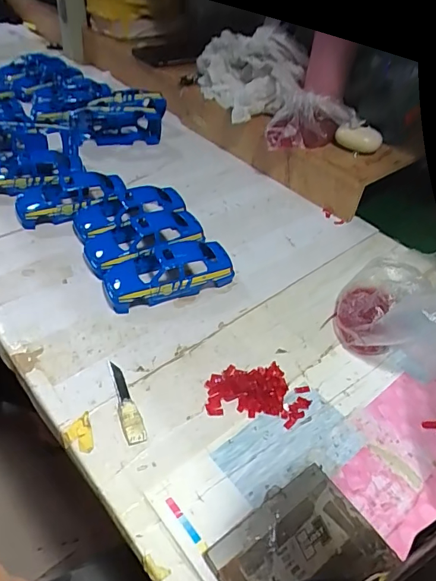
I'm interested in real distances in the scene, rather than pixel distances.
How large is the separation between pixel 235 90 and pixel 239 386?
1.427 feet

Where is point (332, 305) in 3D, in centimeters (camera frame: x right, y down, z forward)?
(11.6, 1.5, 45.0)

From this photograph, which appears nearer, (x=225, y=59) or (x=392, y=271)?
(x=392, y=271)

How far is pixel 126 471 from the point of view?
31.8 cm

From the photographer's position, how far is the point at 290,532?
286mm

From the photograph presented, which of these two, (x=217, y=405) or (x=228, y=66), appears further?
(x=228, y=66)

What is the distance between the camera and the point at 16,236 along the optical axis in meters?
0.496

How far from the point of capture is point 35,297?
1.430 feet

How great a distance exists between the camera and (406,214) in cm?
64.0

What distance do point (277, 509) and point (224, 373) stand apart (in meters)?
0.119

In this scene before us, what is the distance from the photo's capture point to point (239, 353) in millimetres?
400

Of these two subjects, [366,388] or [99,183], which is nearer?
[366,388]

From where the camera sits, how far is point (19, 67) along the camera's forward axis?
0.793m

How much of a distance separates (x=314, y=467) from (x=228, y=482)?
0.063 m

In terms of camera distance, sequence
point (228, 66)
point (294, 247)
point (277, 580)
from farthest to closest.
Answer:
point (228, 66) → point (294, 247) → point (277, 580)

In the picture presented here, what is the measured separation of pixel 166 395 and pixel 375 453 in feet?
0.560

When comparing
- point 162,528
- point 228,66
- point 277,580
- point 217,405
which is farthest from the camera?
point 228,66

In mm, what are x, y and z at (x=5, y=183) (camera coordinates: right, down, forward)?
(-258, -129, 535)

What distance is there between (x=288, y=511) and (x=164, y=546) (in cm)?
8.4

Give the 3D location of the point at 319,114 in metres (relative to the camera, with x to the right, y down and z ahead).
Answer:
(0.127, -0.219, 0.553)

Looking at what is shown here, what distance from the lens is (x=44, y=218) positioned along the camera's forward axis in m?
0.511

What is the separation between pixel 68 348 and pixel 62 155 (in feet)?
1.004

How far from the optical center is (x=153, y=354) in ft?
1.286
